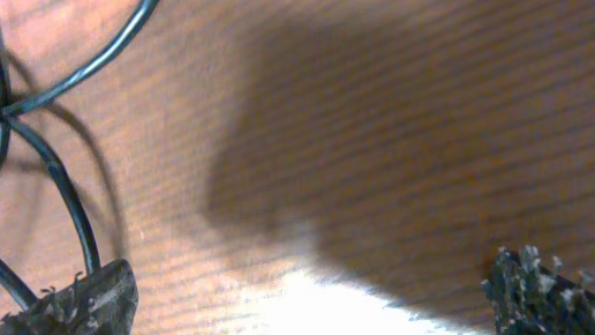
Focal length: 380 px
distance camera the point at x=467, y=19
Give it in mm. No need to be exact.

about 94 mm

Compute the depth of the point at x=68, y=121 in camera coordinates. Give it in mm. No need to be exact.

about 143 mm

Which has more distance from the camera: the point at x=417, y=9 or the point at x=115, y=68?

the point at x=115, y=68

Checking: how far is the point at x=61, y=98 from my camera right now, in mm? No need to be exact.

about 143 mm

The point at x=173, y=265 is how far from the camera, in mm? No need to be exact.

about 132 mm

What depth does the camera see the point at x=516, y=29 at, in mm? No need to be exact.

about 91 mm

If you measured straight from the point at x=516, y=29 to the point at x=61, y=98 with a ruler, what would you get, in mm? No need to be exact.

about 154 mm

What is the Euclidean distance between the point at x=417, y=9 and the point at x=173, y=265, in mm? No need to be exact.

about 112 mm

